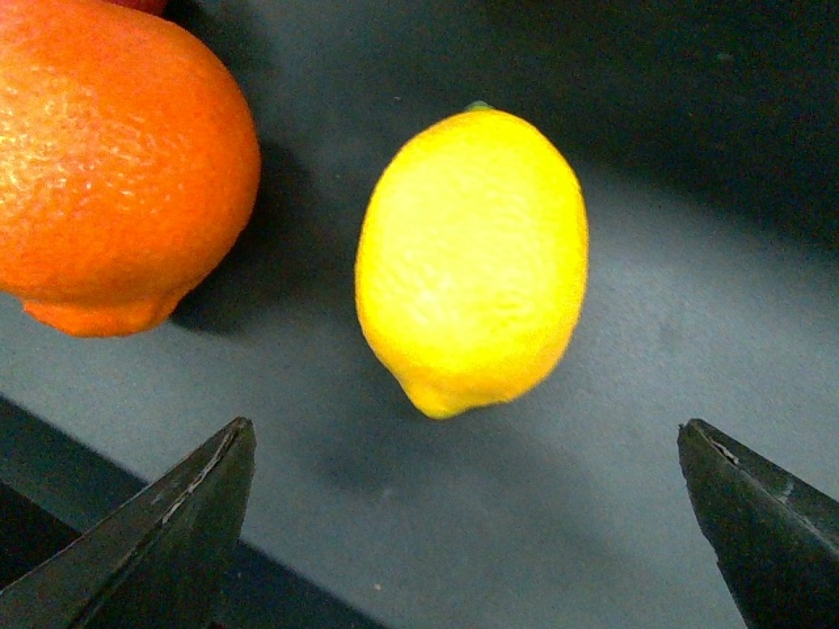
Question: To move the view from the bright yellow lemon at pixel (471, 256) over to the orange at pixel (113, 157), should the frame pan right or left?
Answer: left

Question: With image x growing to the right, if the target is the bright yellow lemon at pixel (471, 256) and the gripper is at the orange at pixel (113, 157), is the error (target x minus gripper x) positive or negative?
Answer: positive

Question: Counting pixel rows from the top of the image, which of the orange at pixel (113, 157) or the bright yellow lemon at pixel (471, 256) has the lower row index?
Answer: the orange

